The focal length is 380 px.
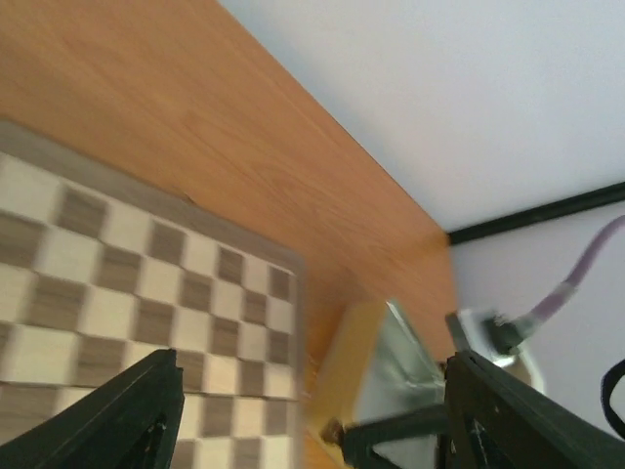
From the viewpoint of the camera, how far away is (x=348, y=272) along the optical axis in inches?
20.48

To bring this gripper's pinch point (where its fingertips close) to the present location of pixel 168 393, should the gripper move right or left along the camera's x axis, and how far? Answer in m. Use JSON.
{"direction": "left", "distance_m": 0.034}

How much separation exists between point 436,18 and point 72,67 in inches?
16.94

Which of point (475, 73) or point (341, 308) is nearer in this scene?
point (341, 308)

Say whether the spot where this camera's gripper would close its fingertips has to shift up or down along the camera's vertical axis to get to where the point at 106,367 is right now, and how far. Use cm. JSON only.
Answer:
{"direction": "down", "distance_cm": 4.5}

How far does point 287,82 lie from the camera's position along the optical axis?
1.762 ft

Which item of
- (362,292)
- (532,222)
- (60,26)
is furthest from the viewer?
(532,222)

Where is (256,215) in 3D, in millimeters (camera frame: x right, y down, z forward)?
(-57, -22, 409)

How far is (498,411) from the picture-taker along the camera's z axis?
0.226 feet

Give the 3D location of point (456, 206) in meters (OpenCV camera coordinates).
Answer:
(0.331, -0.065, 0.859)

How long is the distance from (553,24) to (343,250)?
40.2 cm

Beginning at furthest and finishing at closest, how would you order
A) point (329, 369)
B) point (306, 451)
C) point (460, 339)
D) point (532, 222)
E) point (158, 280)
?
point (532, 222)
point (329, 369)
point (306, 451)
point (158, 280)
point (460, 339)

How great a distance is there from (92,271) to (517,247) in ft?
2.87

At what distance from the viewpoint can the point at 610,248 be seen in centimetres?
74.6

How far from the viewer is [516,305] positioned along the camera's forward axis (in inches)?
32.08

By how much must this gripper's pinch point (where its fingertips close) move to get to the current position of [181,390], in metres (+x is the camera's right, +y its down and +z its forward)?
(-0.034, 0.005, 0.002)

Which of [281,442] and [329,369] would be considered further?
[329,369]

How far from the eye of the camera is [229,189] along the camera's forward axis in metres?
0.39

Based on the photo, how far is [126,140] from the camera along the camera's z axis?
312 mm

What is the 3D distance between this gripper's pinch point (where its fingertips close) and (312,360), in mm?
333

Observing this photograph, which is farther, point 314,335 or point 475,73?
point 475,73

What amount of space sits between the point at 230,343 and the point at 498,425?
0.851 ft

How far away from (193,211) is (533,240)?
801mm

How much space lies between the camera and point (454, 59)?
1.777 ft

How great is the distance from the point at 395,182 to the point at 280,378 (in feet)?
1.68

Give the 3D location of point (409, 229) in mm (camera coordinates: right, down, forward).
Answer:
(193, -12, 736)

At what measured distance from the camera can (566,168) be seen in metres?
0.73
